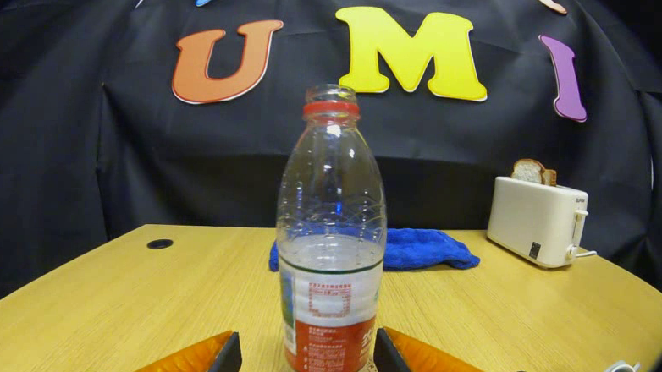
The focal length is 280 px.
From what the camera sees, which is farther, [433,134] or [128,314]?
[433,134]

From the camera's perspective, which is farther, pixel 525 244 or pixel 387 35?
pixel 387 35

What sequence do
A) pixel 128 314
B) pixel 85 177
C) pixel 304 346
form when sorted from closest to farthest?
1. pixel 304 346
2. pixel 128 314
3. pixel 85 177

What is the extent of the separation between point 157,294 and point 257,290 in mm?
132

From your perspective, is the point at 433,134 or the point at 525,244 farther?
the point at 433,134

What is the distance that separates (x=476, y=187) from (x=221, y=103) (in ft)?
1.90

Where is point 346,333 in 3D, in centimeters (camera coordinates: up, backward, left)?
(-8.4, -11.6, -0.9)

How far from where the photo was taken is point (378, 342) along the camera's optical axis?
0.409ft

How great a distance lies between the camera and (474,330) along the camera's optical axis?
205 mm

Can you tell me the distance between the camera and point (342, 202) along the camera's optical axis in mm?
117

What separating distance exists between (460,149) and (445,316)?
389mm

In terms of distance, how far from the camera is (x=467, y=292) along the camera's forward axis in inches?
11.40

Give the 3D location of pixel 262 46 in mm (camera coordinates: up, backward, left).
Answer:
(372, -523, 145)

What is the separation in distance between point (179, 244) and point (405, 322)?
42.1cm

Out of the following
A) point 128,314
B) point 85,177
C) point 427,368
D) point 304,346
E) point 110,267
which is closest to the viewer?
point 427,368

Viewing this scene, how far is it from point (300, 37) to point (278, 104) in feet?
0.66

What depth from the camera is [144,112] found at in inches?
20.25

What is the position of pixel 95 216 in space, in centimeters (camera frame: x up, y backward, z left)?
(-6.0, -48.5, 60.1)

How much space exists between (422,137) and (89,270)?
66.9 cm

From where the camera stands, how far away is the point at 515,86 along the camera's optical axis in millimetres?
479

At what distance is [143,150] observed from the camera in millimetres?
527

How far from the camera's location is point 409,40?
50.1 cm

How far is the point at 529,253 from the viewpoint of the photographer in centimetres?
36.6
